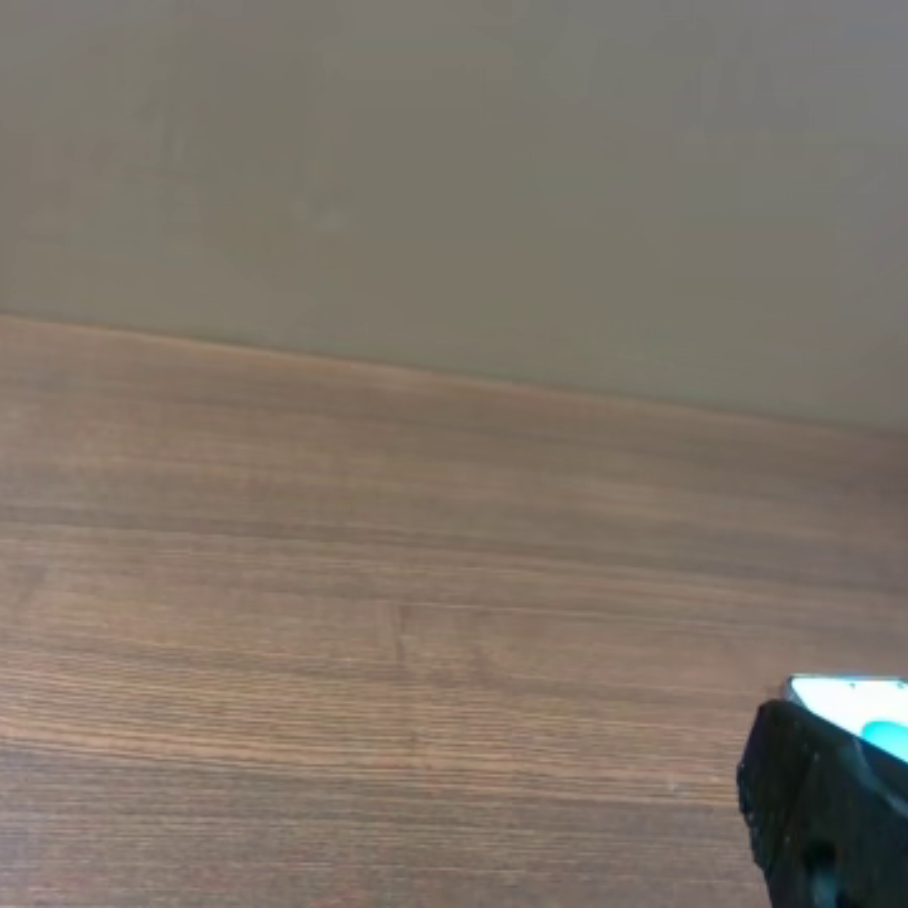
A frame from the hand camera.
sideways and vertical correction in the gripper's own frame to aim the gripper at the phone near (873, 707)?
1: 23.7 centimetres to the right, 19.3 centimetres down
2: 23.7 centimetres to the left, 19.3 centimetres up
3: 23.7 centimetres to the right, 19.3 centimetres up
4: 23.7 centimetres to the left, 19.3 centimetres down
1
